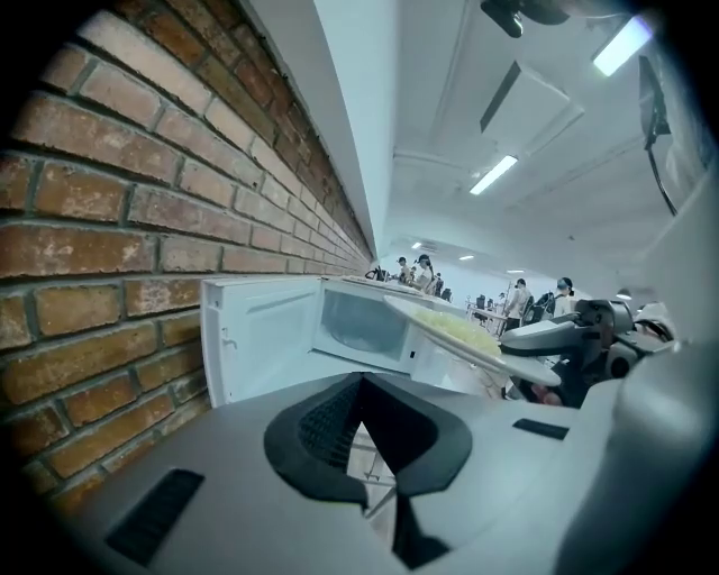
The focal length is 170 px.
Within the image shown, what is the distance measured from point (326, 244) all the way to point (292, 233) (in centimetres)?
32.1

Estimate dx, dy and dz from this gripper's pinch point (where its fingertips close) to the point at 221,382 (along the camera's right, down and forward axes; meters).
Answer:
(-0.198, 0.076, 0.069)

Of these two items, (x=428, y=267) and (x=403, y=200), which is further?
(x=403, y=200)

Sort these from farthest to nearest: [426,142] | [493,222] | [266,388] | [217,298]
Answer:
[493,222]
[426,142]
[266,388]
[217,298]

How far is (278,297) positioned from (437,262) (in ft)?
14.23

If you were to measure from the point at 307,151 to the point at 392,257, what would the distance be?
3775 millimetres

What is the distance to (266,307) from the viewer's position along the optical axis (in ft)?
0.90

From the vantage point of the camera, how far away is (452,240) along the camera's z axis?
11.007 ft

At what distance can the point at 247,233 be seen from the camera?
31.7 centimetres

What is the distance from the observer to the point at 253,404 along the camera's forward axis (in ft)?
0.20

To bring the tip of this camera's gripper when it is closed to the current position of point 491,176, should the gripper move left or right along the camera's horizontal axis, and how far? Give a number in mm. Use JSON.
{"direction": "right", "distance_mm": 1976}

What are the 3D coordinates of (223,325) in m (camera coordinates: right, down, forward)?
(-0.170, 0.045, 0.176)

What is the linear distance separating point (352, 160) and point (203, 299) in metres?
0.61

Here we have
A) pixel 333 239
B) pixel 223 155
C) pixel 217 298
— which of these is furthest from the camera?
pixel 333 239

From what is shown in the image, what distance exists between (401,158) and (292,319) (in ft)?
9.61

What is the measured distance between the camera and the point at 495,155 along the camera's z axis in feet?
5.25

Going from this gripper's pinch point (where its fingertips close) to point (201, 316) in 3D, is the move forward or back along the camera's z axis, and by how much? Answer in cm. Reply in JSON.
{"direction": "forward", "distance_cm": 5.8}

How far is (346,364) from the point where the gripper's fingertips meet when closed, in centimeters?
44.5

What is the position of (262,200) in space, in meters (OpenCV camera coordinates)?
(-0.223, -0.204, 0.333)

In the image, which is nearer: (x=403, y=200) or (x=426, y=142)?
(x=426, y=142)

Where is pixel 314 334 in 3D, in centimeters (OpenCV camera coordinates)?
(-14.9, 14.8, 53.5)

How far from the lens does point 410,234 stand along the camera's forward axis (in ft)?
11.66

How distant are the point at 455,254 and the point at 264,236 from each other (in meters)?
4.21

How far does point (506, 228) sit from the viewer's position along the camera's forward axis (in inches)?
115.97

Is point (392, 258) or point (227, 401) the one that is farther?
point (392, 258)

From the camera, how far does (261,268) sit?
0.39 meters

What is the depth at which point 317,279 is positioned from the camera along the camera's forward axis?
1.570 ft
